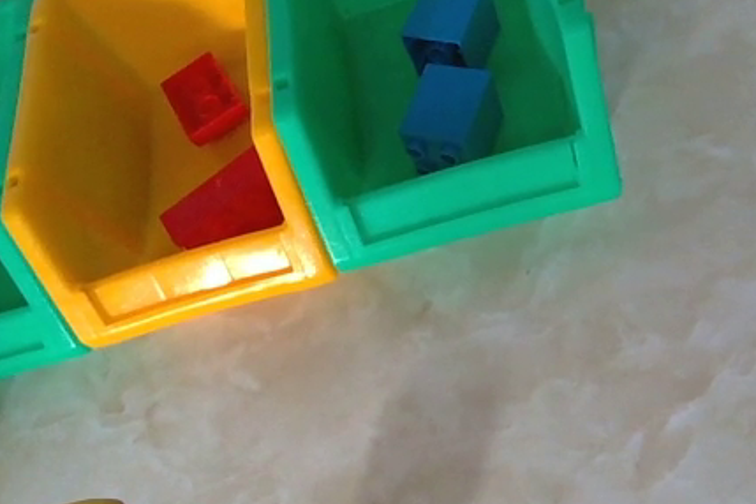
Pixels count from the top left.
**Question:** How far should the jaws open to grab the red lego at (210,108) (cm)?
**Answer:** I'd put it at 3 centimetres.

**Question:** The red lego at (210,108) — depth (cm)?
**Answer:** Maybe 36 centimetres.

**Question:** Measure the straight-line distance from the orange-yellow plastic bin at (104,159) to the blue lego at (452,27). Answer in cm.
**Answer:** Somewhere around 18 centimetres.

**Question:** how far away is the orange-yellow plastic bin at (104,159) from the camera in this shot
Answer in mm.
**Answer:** Estimated at 339 millimetres.

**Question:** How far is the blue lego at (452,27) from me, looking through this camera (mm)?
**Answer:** 319 millimetres or so.

